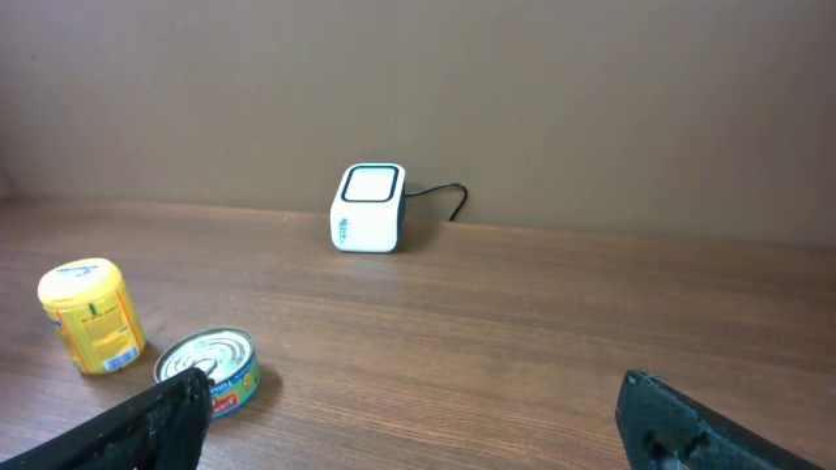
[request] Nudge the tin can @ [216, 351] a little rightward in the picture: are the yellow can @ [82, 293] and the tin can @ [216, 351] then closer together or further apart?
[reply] further apart
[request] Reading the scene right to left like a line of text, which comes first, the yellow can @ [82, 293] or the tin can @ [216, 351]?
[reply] the tin can
